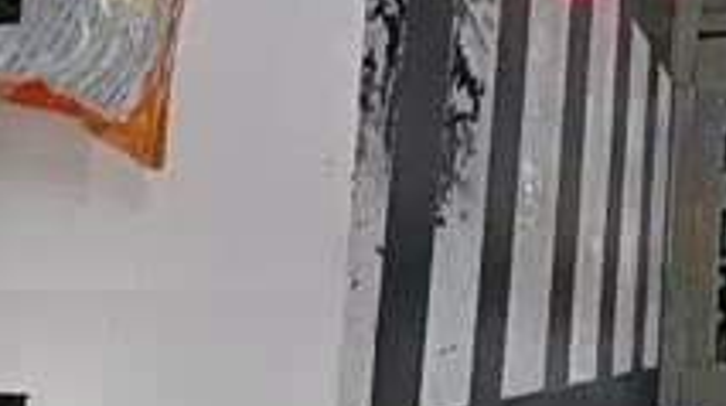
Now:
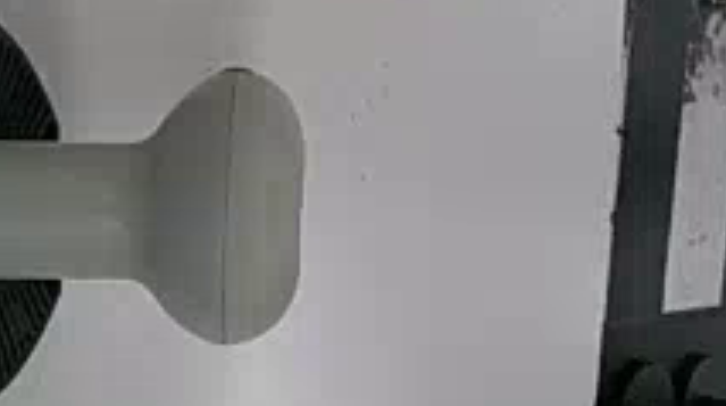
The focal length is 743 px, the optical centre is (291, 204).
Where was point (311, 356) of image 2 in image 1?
out of view
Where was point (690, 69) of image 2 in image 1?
[441, 197]
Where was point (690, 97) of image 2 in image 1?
[441, 221]
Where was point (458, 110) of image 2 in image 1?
[192, 325]
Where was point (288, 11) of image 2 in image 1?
[21, 256]
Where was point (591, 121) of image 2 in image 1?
[319, 315]
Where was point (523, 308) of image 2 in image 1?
out of view
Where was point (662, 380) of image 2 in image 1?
out of view
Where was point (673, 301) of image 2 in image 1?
out of view
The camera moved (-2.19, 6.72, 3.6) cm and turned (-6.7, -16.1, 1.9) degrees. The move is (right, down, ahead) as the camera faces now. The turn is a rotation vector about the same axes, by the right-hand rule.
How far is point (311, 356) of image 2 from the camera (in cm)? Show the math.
Same point in image 1: out of view, so can't triangulate
Depth ≈ 33.8 cm
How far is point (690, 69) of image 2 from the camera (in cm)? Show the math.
Same point in image 1: (441, 197)
Lens distortion: small
Without the rotation = (441, 197) rotated by (6.7, 16.1, -1.9) degrees = (679, 94)
Parallax in y = 94 - 69 = 25 px
Pixels from centre = 94 - 204 = -110 px
Depth = (focal length · move down - pixels from centre · move ahead) / parallax = (743 · 6.72 - (-110) · 3.6) / 25 = (4992.96 - (-396)) / 25 = 5388.96 / 25 = 215.6 cm
